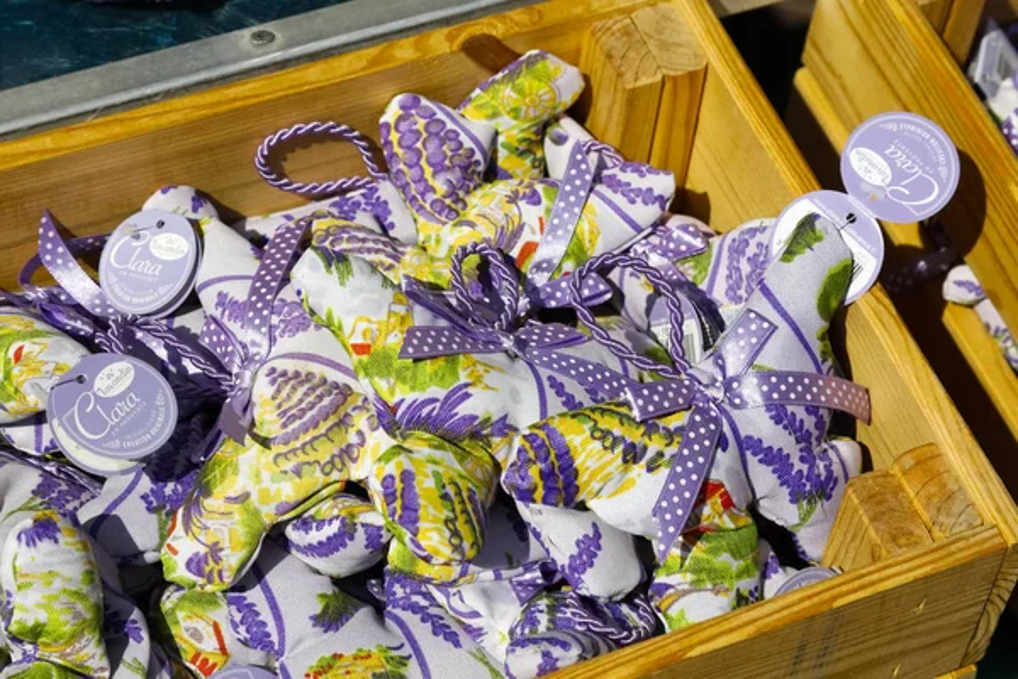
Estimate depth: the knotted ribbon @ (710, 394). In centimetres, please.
59.3
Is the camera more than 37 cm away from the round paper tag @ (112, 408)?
Yes
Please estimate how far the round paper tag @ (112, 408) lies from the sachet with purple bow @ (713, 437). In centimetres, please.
18.4
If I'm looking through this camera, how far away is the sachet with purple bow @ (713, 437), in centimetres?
58.5
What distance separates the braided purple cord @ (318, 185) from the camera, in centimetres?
69.0
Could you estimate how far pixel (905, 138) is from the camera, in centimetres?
63.0
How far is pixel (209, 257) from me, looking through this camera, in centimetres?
64.1
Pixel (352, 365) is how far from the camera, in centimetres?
59.7
